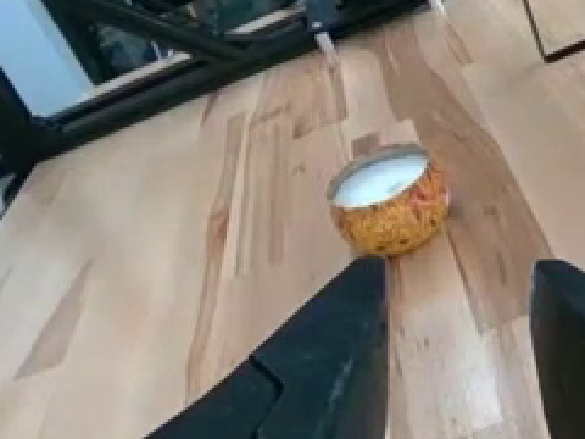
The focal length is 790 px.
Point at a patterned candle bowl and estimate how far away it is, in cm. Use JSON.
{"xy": [391, 186], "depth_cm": 39.8}
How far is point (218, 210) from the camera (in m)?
0.536
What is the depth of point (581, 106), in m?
0.473
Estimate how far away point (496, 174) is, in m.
0.444
